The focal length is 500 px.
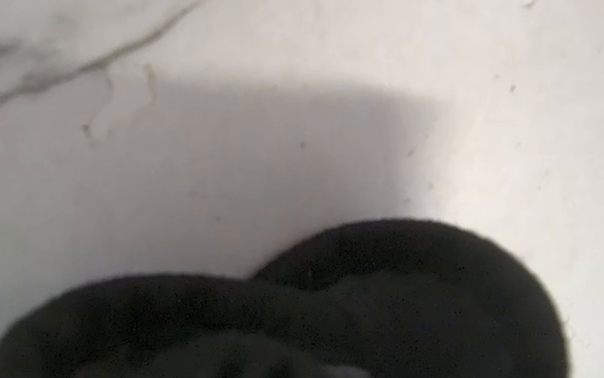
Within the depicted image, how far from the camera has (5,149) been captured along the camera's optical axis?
0.055 m

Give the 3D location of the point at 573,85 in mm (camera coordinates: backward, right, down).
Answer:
(-116, 54, -20)

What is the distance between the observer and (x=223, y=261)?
0.081 meters

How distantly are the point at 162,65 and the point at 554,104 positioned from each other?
0.281 feet

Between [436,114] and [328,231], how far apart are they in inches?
1.07

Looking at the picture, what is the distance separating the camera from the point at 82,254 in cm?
6.6

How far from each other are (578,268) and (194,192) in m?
0.125

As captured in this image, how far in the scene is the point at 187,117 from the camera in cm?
6.7

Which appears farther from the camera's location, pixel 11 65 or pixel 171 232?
pixel 171 232

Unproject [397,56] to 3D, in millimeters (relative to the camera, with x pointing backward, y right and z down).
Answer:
(-85, 14, -20)

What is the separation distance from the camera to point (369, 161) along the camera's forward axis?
0.297 ft

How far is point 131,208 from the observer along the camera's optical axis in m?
0.068

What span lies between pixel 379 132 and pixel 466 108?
0.020m

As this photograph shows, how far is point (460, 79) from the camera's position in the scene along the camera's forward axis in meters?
0.095

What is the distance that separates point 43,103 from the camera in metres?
0.056

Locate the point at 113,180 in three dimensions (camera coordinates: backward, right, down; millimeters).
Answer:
(-65, -26, -1)

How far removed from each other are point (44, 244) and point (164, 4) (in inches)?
1.31

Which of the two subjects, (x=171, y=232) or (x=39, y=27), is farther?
(x=171, y=232)

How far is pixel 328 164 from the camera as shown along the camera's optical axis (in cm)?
8.5

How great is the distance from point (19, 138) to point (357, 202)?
0.189 feet
